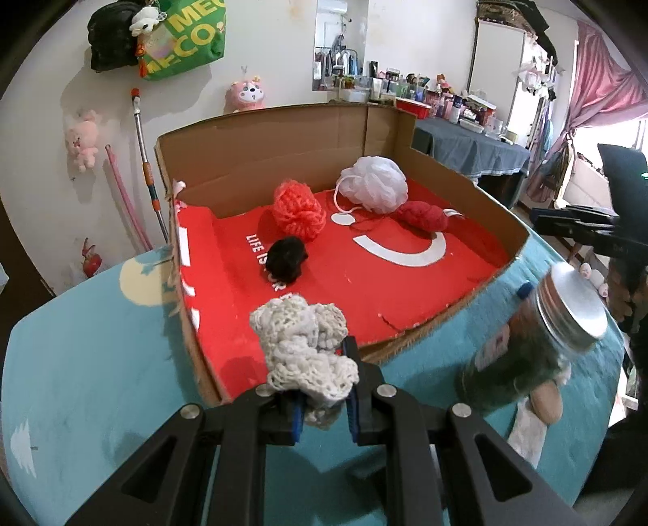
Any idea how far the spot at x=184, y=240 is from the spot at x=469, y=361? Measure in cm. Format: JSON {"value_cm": 28.6}
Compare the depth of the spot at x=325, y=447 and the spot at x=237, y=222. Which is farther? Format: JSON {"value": "spot at x=237, y=222"}
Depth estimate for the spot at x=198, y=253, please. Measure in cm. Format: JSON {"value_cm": 21.9}
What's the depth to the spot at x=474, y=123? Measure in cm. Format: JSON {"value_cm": 96.1}
